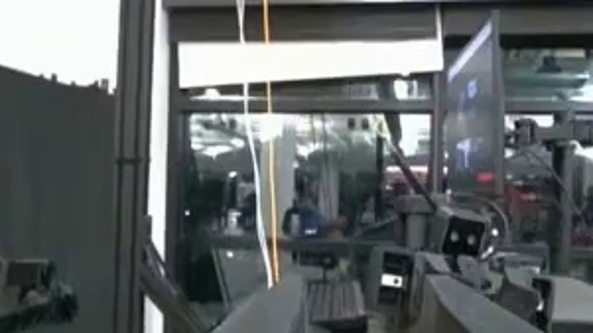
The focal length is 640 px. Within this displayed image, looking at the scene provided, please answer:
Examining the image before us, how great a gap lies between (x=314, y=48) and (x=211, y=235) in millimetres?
1206

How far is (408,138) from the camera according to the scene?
11.460ft

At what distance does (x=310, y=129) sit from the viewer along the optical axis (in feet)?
11.799

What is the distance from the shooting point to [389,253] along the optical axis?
599mm

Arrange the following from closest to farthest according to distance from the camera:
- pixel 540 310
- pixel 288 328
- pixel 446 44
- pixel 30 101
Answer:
pixel 288 328
pixel 540 310
pixel 30 101
pixel 446 44

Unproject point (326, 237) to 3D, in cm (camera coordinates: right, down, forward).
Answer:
(16.9, 40.0, 357.3)

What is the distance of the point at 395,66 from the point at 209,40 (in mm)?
1038

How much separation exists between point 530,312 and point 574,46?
3.346 meters

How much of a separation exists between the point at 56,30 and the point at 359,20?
1549 mm

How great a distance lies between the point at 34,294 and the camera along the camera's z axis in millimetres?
912

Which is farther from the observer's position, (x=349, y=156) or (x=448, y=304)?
(x=349, y=156)

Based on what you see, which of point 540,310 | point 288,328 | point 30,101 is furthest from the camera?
point 30,101

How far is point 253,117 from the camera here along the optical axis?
3644mm

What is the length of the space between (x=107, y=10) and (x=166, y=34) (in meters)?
0.423

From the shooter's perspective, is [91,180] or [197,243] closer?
[91,180]

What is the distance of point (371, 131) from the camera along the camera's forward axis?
3.532 metres

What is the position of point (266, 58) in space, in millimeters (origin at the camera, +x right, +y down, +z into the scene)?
(-160, -595, 3556)

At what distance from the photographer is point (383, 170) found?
3525 millimetres

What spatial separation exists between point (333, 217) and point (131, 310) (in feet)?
9.241

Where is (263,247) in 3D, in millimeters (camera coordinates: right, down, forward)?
(-185, 455, 3582)

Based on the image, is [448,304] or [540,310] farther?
[540,310]

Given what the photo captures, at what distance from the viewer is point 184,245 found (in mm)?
3689

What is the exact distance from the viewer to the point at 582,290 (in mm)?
1284
